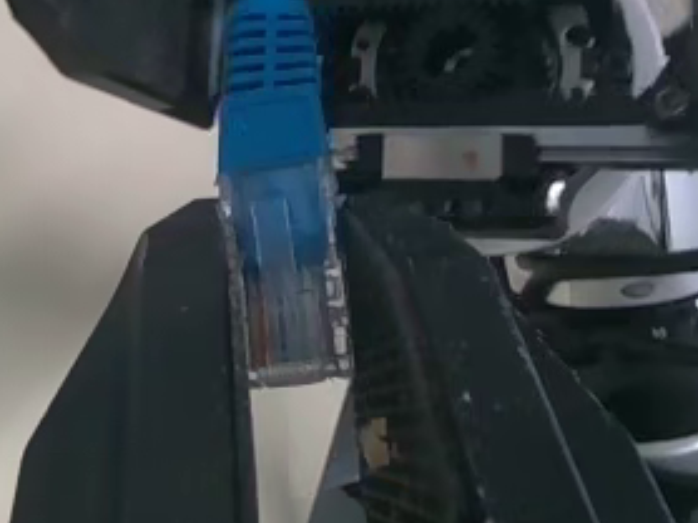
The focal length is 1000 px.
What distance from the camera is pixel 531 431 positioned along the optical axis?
0.069 metres

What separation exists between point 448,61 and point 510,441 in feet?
0.352

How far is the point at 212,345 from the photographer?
71 millimetres

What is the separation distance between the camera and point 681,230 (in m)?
0.280

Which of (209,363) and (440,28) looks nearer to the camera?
(209,363)

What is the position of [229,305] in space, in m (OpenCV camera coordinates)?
(-0.009, 0.003, 0.077)

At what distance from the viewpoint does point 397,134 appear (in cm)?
16.2

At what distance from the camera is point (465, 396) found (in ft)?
0.232

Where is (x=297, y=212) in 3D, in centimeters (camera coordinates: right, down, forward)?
(-0.5, -0.5, 9.7)

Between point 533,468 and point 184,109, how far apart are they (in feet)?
0.303

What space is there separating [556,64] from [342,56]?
3.4 centimetres

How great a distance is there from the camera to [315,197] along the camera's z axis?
0.322 feet

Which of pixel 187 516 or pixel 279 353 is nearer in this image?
pixel 187 516

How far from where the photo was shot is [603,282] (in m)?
0.285

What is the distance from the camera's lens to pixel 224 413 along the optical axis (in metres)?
0.067

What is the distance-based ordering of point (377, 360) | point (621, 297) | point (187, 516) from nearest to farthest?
point (187, 516)
point (377, 360)
point (621, 297)

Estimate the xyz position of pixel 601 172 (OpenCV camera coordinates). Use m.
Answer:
(0.042, -0.016, 0.176)

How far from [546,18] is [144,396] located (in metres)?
0.116

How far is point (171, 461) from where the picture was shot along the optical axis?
0.209 ft

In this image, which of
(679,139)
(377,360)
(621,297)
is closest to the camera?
(377,360)

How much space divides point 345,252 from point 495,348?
2.5 cm

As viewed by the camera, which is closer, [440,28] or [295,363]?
[295,363]
